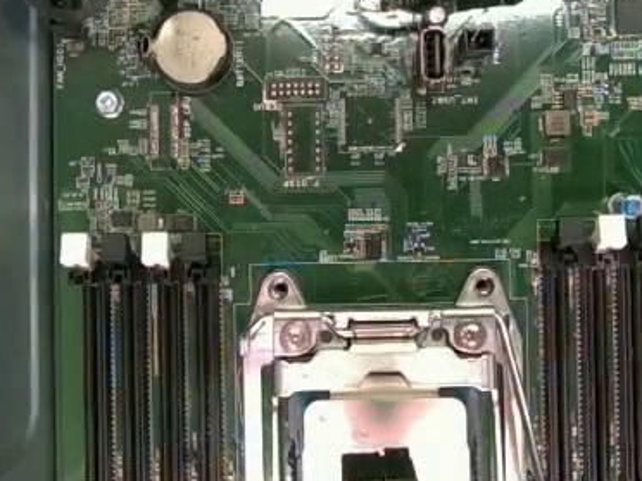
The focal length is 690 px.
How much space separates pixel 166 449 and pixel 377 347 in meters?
0.06

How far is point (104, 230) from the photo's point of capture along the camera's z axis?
192 millimetres

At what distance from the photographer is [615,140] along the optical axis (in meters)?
0.18

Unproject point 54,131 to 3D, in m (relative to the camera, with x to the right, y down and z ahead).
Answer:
(-0.075, -0.031, 0.192)

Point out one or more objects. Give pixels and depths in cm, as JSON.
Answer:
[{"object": "cpu cover", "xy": [387, 376], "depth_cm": 18.3}]

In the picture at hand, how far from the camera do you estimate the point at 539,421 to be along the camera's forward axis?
0.611 ft

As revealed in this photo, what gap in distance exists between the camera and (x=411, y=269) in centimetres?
18.8

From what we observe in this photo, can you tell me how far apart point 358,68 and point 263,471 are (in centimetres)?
11.4

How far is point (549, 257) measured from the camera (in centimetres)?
18.5

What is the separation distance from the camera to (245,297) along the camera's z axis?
19.0 cm

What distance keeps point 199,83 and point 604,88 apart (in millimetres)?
111

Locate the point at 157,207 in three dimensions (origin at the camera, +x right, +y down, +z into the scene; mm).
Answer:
(-45, -9, 191)

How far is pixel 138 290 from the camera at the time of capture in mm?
186

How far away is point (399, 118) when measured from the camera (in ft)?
0.61

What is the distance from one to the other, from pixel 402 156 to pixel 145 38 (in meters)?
0.08
